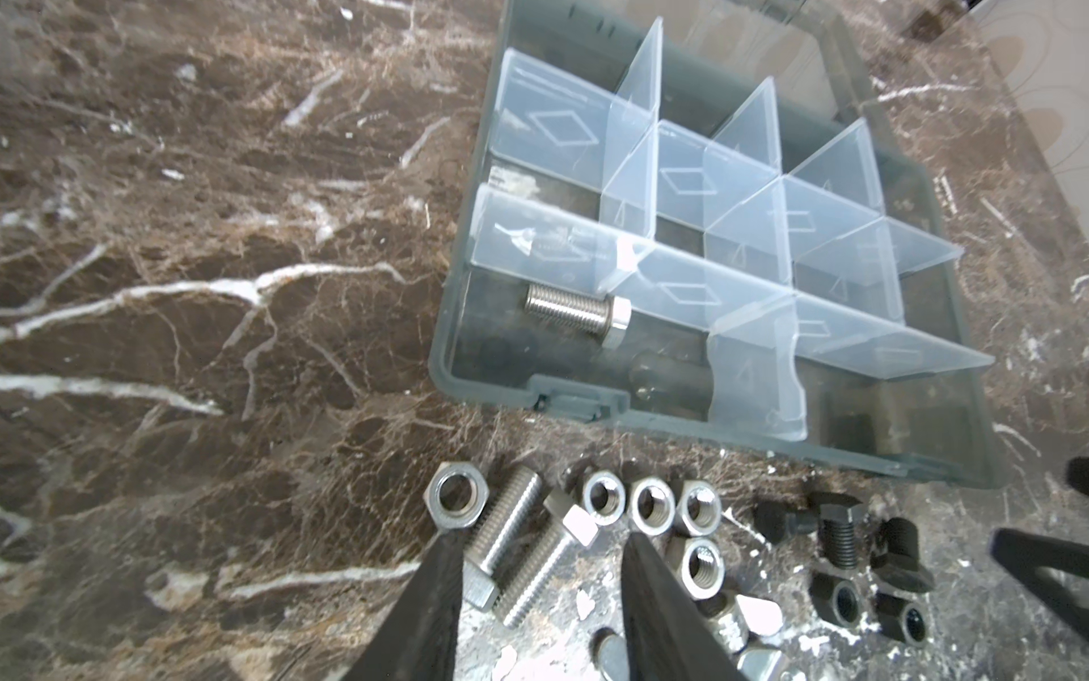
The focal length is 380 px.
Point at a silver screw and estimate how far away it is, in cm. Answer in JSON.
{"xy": [603, 318], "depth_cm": 18.6}
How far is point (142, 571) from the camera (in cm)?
12.8
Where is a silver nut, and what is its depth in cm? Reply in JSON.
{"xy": [451, 518], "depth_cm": 15.2}
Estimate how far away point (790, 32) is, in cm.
34.6
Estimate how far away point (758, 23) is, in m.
0.33
